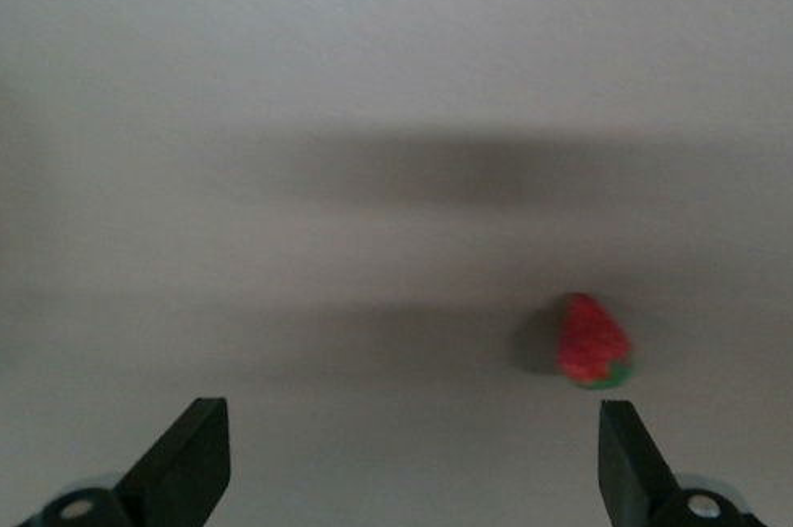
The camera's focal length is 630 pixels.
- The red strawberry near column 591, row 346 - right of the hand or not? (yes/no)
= Yes
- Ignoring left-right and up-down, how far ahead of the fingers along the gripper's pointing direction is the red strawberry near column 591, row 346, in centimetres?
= 9.1
